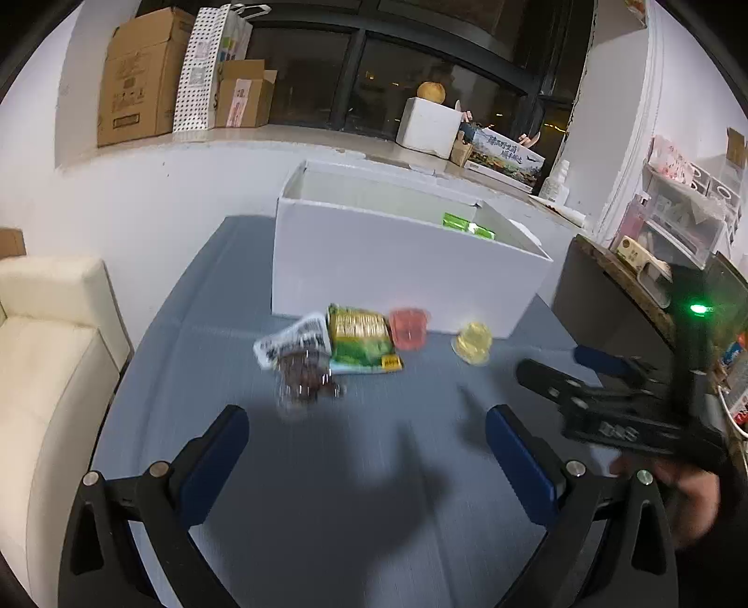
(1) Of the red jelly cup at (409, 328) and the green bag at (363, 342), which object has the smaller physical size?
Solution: The red jelly cup
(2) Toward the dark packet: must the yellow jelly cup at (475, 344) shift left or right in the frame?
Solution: Left
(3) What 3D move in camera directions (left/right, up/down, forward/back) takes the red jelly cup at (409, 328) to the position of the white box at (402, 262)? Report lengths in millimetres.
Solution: Left: 10 mm, up: 59 mm, back: 27 mm
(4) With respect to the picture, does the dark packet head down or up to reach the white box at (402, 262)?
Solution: Up
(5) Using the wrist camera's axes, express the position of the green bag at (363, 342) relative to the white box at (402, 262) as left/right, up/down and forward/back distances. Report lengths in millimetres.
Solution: Left: 35 mm, down: 71 mm, forward: 0 mm
